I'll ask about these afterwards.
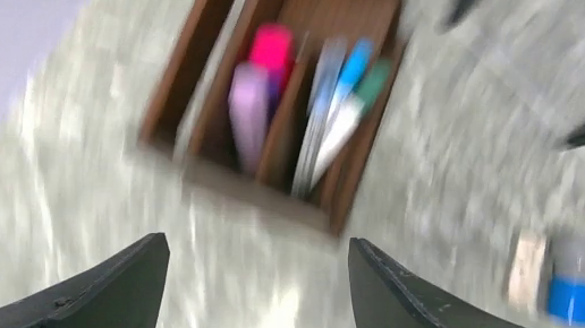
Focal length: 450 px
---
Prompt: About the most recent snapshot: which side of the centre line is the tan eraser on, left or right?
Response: right

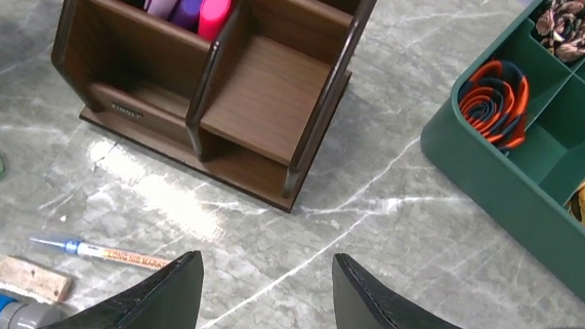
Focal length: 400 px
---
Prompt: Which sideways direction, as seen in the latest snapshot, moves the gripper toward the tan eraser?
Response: left

